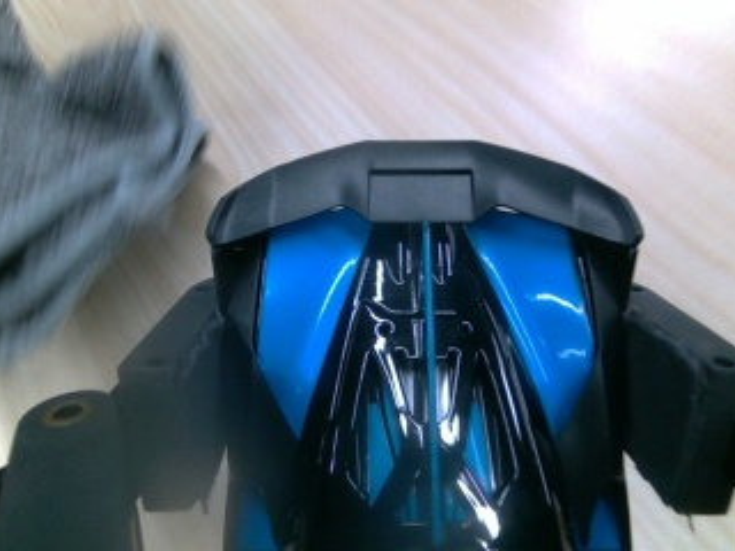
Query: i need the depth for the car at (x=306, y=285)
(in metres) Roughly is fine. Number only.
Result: 0.07
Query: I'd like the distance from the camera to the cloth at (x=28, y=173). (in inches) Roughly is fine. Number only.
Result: 6
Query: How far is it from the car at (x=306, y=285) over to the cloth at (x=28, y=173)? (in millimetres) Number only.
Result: 115
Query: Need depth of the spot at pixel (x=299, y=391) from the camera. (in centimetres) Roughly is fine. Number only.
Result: 7
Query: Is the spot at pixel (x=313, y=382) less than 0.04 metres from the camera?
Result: Nope.
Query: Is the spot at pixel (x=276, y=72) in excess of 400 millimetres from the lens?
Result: Nope.
